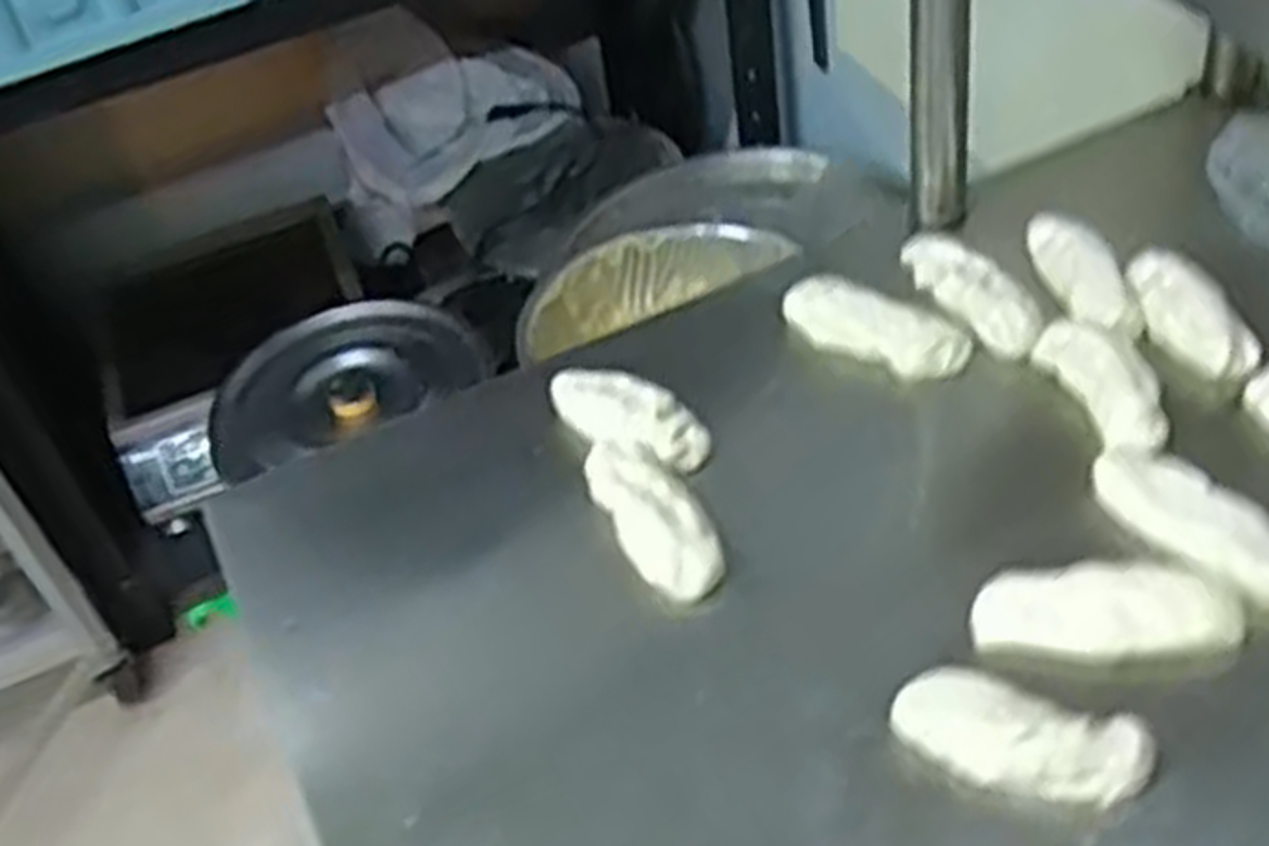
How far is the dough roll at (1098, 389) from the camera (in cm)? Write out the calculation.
Edges: (1053, 321), (1162, 446)
True size ≈ 9.6 cm
Size in pixels = √((1162 - 1053)² + (446 - 321)²) = 166 px
Focal length ≈ 1390 px
Depth = focal length · true size / size in pixels = 1390 · 9.6 / 166 = 80.4 cm
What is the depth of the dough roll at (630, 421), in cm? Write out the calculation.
Edges: (549, 386), (712, 444)
True size ≈ 10.2 cm
Size in pixels = √((712 - 549)² + (444 - 386)²) = 173 px
Depth = focal length · true size / size in pixels = 1390 · 10.2 / 173 = 82.0 cm
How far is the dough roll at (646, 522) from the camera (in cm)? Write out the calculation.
Edges: (595, 442), (700, 600)
True size ≈ 10.4 cm
Size in pixels = √((700 - 595)² + (600 - 442)²) = 190 px
Depth = focal length · true size / size in pixels = 1390 · 10.4 / 190 = 76.1 cm
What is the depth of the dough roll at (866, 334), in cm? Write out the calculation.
Edges: (784, 295), (965, 366)
True size ≈ 12.0 cm
Size in pixels = √((965 - 784)² + (366 - 295)²) = 194 px
Depth = focal length · true size / size in pixels = 1390 · 12.0 / 194 = 86.0 cm
